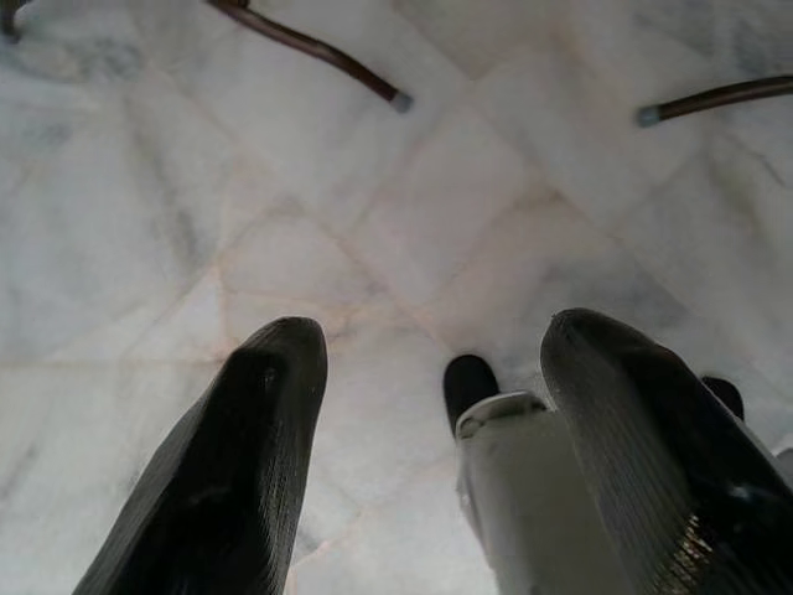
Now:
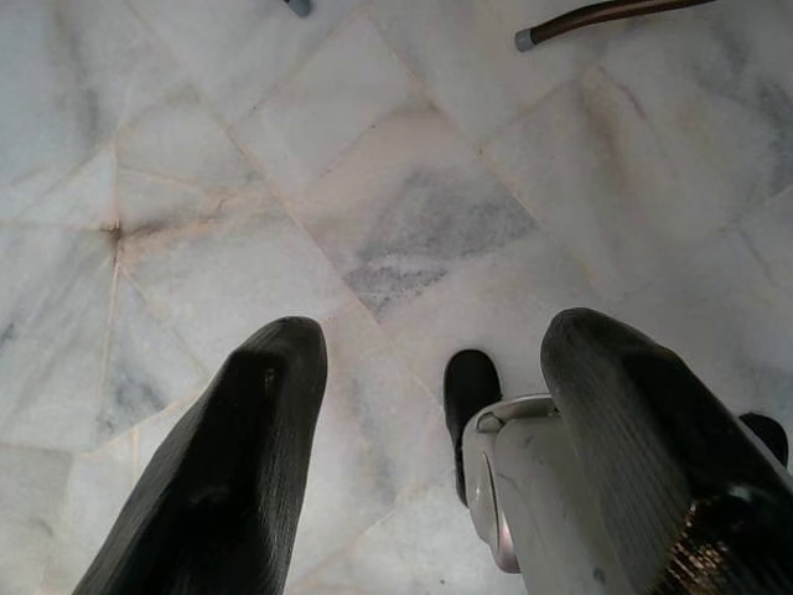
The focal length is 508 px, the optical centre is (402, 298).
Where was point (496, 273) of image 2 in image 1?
hidden
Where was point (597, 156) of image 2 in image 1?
[740, 231]
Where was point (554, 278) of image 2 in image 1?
[714, 365]
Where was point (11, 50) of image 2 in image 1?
[93, 177]
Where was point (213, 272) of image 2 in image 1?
[347, 395]
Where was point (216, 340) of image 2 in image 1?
[361, 469]
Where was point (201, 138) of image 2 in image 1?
[312, 252]
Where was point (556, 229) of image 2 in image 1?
[709, 313]
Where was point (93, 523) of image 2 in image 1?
out of view
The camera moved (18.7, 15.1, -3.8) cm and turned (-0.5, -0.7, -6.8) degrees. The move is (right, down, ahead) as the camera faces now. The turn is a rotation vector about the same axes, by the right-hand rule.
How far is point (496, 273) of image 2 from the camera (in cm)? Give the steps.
Same point in image 1: hidden, so can't triangulate
Estimated depth ≈ 67.6 cm
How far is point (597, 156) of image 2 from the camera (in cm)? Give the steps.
Same point in image 1: (740, 231)
Lens distortion: small
With the camera's turn undone = (740, 231) rotated by (0.5, 0.7, 6.8) degrees = (755, 267)
Shift in x = 755 − 597 = 158 px
Pixels from centre = 755 − 402 = 353 px
Depth = (focal length × move right − pixels from centre × move ahead) / shift = (508 × 18.7 − 353 × (-3.8)) / 158 = (9499.6 − (-1341.4)) / 158 = 10841 / 158 = 68.6 cm
